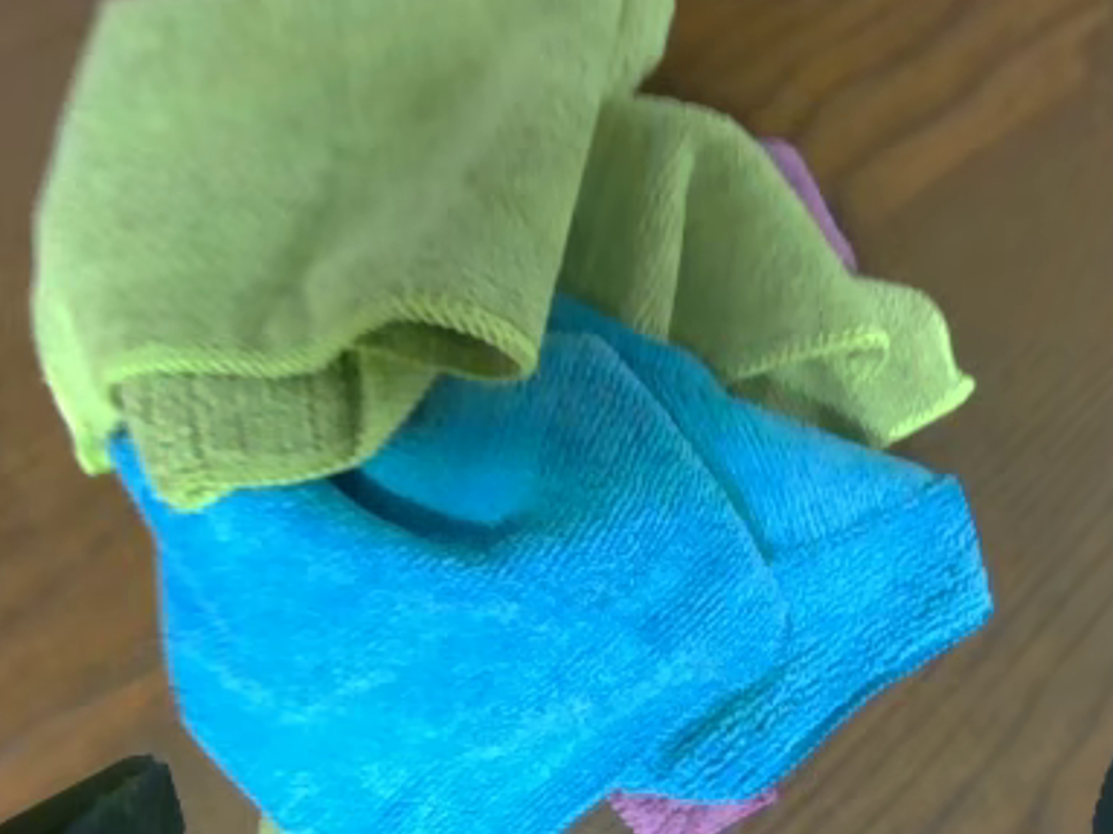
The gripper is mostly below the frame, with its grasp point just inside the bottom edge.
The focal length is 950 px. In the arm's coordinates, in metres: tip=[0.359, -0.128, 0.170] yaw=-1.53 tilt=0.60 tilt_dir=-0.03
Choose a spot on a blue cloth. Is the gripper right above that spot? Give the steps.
Blue cloth: pixel (539, 617)
Where the gripper would land: (603, 723)
Offset right in the image ≈ -0.014 m
Offset up in the image ≈ 0.023 m
Image right, in the arm's axes = (cos(yaw), sin(yaw)) = (cos(-1.53), sin(-1.53)) = (0.041, -0.999)
Image up, in the arm's axes = (-sin(yaw), cos(yaw)) = (0.999, 0.041)
Move = offset right × image right + offset up × image up = -0.014 × (0.041, -0.999) + 0.023 × (0.999, 0.041) = (0.022, 0.015) m
Goal = tip + move = (0.359, -0.128) + (0.022, 0.015) = (0.381, -0.113) m
Length of the move = √(0.022² + 0.015²) = 0.027 m
Lined up (within 0.02 m)? 0.027 ≥ 0.02, so no
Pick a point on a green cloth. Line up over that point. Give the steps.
Green cloth: pixel (364, 149)
Where the gripper would land: (603, 723)
Offset right in the image ≈ -0.052 m
Offset up in the image ≈ 0.121 m
Image right, in the arm's axes = (cos(yaw), sin(yaw)) = (cos(-1.53), sin(-1.53)) = (0.041, -0.999)
Image up, in the arm's axes = (-sin(yaw), cos(yaw)) = (0.999, 0.041)
Move = offset right × image right + offset up × image up = -0.052 × (0.041, -0.999) + 0.121 × (0.999, 0.041) = (0.119, 0.057) m
Goal = tip + move = (0.359, -0.128) + (0.119, 0.057) = (0.478, -0.071) m
Length of the move = √(0.119² + 0.057²) = 0.132 m
Lined up already (within 0.02 m)? 0.132 ≥ 0.02, so no
